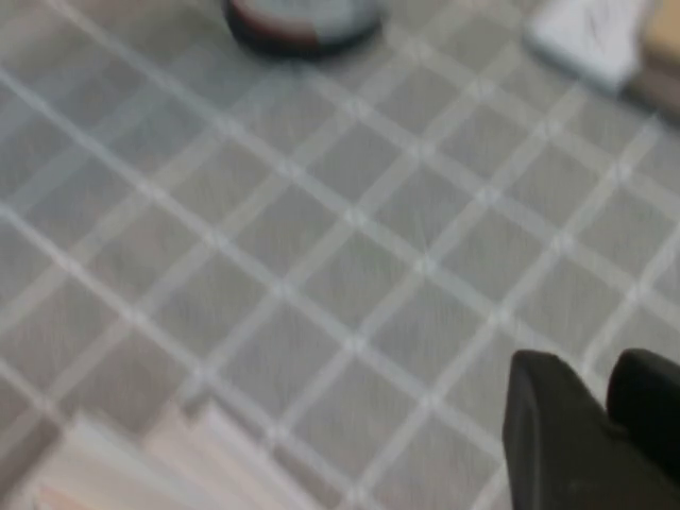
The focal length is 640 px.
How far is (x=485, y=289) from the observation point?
0.270 m

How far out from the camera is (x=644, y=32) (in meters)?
0.320

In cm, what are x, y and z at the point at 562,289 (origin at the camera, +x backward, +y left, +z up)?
(-27.0, -9.6, -1.1)

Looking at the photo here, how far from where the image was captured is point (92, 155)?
0.291 meters

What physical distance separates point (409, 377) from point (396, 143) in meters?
0.109

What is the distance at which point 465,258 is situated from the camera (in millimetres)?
275

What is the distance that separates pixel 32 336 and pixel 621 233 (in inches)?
9.79

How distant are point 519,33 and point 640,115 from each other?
0.071 metres

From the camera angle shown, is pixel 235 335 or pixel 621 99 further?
pixel 621 99

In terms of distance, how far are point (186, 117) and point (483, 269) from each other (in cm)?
15.2

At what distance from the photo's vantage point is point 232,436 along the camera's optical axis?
0.244m

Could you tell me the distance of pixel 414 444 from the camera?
0.806 ft

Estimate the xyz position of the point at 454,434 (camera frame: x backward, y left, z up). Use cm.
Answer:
(-24.8, -4.6, -6.5)

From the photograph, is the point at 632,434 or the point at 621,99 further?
the point at 621,99

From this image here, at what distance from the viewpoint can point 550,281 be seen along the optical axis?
0.891 feet

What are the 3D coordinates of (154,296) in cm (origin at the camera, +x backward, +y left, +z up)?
(-26.5, 7.3, -1.4)

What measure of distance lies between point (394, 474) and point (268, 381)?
2.34 inches

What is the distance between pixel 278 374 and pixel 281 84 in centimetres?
14.1

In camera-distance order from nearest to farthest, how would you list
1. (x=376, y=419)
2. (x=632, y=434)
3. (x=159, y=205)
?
1. (x=632, y=434)
2. (x=376, y=419)
3. (x=159, y=205)

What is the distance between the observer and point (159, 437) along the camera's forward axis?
0.238 m

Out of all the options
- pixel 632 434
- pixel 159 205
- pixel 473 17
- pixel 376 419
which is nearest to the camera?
pixel 632 434

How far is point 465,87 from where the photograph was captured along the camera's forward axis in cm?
31.0
